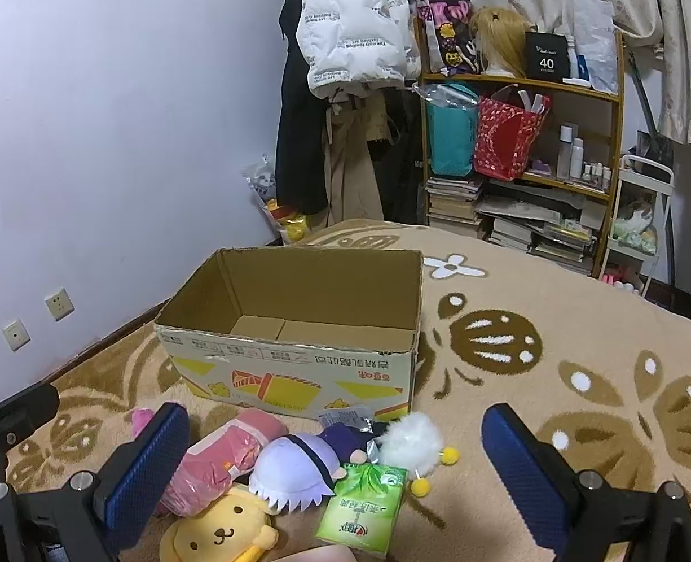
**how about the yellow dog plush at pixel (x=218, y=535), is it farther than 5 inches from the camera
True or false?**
true

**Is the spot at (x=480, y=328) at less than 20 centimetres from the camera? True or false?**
false

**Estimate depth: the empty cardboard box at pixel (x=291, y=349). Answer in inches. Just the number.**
10.3

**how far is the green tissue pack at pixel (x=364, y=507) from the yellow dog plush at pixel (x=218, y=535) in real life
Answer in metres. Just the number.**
0.111

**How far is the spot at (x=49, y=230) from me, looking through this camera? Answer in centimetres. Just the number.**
80.4

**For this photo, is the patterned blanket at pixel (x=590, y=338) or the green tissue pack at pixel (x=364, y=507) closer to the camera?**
green tissue pack

